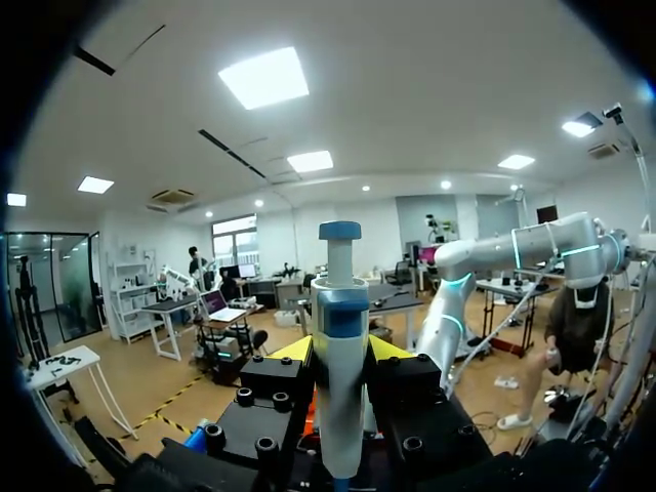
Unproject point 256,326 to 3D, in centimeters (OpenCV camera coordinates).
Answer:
(-153.8, 131.7, 375.3)

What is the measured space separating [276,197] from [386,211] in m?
2.724

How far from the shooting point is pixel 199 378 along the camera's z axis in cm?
180.4

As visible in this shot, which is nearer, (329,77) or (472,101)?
(329,77)

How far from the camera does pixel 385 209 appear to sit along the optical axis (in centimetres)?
534.5

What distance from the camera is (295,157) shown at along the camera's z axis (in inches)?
109.09

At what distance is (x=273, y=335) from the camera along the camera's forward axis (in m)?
3.271

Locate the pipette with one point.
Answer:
(340, 349)

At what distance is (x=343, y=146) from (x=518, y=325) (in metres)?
3.591

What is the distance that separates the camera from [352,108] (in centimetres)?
180.1

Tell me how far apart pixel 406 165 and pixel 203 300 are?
11.916 ft

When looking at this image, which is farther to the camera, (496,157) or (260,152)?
(496,157)

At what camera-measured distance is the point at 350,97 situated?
1.627m

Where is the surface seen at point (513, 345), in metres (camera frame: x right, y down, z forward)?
(1.914, 0.982, 1.666)

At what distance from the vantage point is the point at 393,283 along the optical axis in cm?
471.4

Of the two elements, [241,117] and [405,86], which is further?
[241,117]

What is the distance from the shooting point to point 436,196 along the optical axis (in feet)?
17.272

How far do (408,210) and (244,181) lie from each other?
12.940 feet
